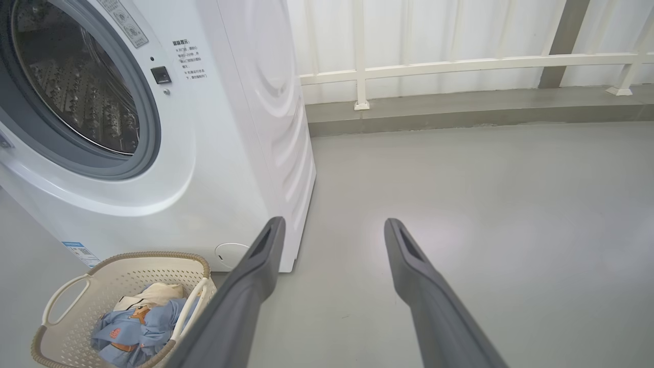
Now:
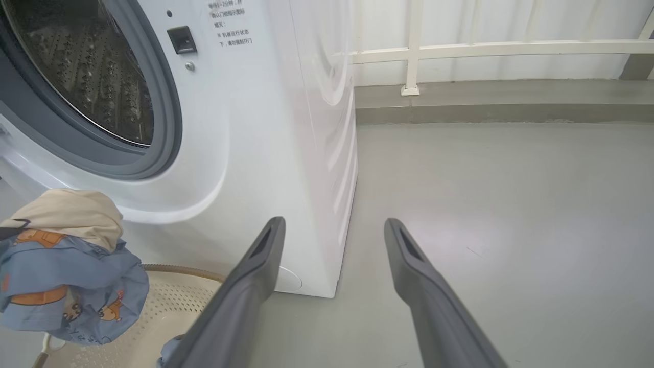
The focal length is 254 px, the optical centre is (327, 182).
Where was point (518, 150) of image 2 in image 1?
[449, 150]
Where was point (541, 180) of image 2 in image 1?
[464, 173]
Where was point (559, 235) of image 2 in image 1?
[472, 214]
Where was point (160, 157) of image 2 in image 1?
[141, 162]
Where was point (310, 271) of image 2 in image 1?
hidden
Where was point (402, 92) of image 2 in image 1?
[355, 107]
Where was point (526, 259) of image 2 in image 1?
[444, 233]
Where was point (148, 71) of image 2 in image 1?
[135, 96]
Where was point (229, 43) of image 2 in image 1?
[192, 77]
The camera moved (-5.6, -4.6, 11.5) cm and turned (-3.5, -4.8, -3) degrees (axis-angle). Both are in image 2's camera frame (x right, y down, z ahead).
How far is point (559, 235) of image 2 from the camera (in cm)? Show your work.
Same point in image 1: (472, 214)
Lens distortion: too large to triangulate
Depth ≈ 51.6 cm
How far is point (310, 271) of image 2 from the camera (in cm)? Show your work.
Same point in image 1: hidden, so can't triangulate
Depth ≈ 40.2 cm
